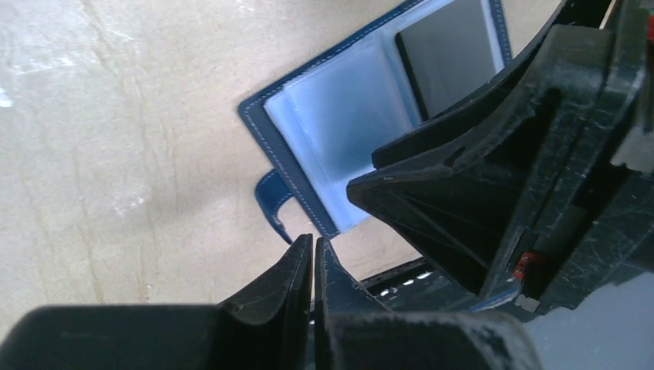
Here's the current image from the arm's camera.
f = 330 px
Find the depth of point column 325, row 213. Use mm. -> approx. 207 mm
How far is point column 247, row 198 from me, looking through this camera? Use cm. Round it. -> approx. 19 cm
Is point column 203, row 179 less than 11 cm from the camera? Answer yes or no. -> no
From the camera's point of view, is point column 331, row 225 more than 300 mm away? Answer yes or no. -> no
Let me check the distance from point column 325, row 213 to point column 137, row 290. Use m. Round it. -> approx. 0.12 m
